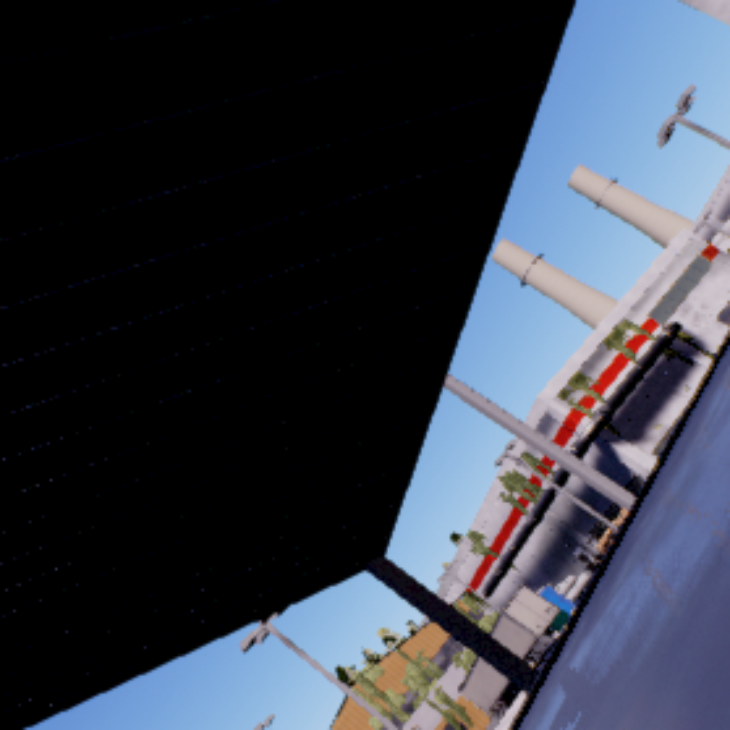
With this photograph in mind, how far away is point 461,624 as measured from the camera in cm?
1126

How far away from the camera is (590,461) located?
61201 mm

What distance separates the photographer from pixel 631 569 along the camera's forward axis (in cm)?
259

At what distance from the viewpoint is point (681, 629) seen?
1.56m

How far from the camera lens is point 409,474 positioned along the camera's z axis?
10040 millimetres
